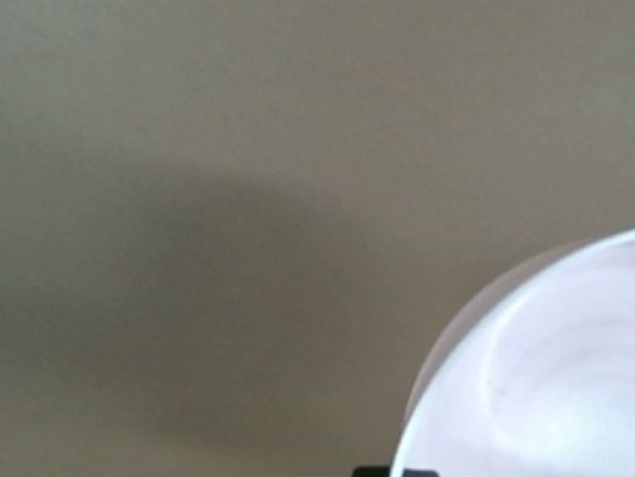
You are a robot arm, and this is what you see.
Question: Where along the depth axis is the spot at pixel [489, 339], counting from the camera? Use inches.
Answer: Approximately 7.0 in.

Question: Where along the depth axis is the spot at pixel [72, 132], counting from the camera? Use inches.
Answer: Approximately 14.6 in.

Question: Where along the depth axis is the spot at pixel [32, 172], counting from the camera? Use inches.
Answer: Approximately 14.7 in.

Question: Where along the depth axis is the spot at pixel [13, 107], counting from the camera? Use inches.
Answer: Approximately 14.6 in.

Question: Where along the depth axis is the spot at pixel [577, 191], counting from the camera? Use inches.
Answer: Approximately 14.3 in.

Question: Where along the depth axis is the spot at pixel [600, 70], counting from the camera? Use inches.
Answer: Approximately 14.0 in.

